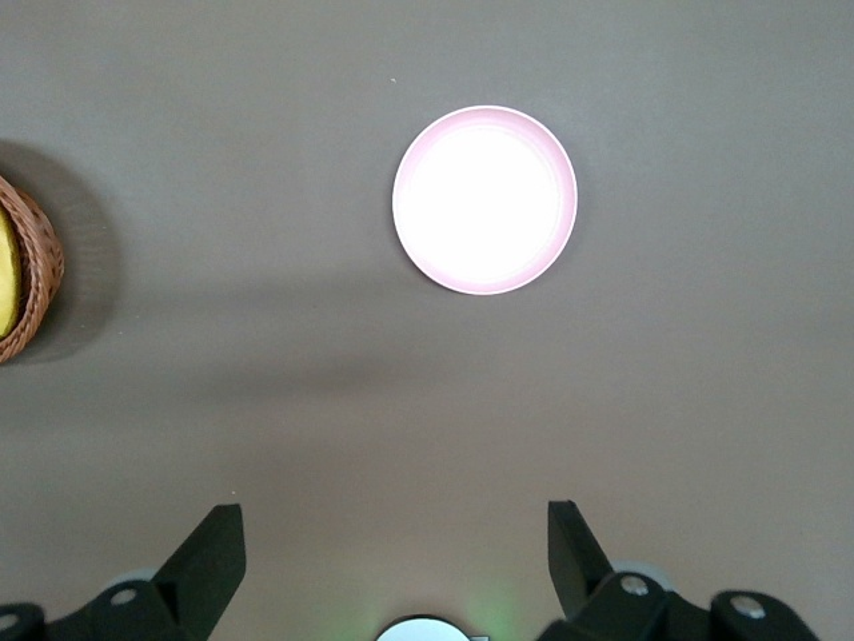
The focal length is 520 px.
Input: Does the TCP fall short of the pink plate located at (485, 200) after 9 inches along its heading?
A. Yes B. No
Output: A.
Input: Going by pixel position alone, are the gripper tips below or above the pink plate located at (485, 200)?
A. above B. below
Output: B.
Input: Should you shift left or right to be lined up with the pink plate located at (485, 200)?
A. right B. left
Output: A.
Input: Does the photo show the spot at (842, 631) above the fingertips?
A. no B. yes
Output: A.
